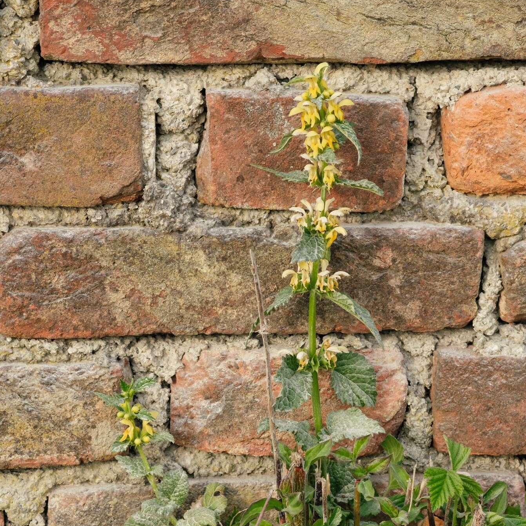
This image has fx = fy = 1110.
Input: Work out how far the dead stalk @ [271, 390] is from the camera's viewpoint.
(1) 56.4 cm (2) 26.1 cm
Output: 1
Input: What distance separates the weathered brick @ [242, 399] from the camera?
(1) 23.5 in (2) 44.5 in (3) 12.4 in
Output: 1
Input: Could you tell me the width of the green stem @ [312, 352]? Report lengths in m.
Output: 0.003 m
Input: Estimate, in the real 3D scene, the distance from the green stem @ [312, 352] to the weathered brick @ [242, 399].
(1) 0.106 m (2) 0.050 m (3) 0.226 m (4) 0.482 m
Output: 2
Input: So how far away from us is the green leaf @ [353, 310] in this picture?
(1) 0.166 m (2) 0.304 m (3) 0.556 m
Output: 3
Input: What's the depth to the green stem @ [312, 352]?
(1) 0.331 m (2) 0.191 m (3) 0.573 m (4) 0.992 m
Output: 3
